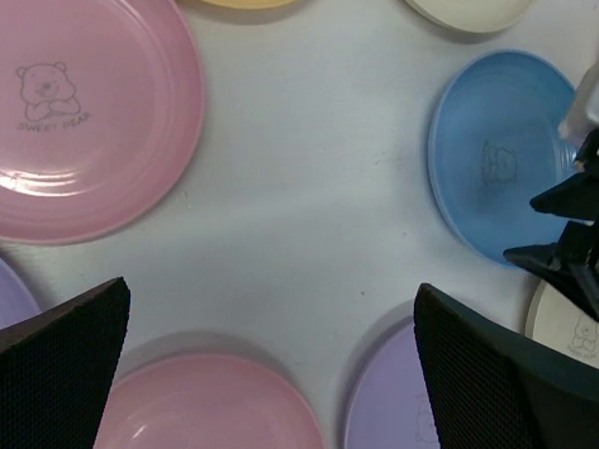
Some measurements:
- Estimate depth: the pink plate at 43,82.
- 0.317m.
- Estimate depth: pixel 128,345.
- 0.334m.
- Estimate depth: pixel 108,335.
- 0.132m.
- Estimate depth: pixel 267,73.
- 0.380m.
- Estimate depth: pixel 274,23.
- 0.383m.
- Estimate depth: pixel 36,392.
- 0.094m.
